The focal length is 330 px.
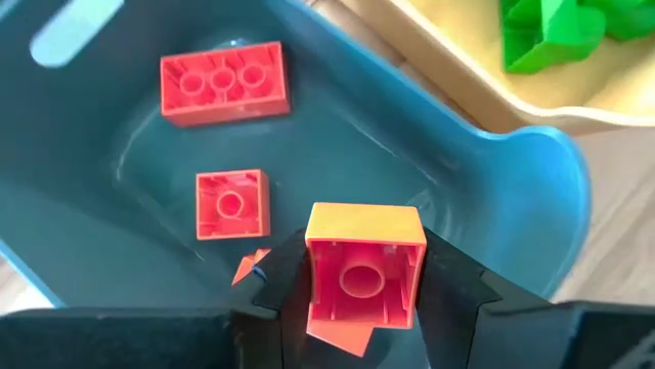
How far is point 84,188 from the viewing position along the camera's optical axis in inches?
6.47

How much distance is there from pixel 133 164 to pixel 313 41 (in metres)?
0.121

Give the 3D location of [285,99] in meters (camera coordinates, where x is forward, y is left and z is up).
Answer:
(0.171, 0.023, 0.045)

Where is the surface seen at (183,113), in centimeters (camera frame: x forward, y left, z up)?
(17.1, 7.6, 3.9)

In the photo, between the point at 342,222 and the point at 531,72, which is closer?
the point at 342,222

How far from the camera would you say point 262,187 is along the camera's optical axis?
0.163m

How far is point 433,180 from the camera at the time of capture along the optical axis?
17.9cm

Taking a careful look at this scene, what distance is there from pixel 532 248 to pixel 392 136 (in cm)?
9.0

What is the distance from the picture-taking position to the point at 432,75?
0.593 feet

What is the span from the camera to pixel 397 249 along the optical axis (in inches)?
3.59

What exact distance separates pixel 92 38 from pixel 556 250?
201 mm

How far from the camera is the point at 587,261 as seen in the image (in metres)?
0.173

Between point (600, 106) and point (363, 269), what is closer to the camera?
point (363, 269)

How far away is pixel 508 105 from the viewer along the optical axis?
0.141 meters

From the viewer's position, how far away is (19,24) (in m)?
0.123

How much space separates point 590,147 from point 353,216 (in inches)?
6.51

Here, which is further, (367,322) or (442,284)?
(367,322)

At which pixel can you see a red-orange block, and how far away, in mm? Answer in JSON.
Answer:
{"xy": [365, 251], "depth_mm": 89}
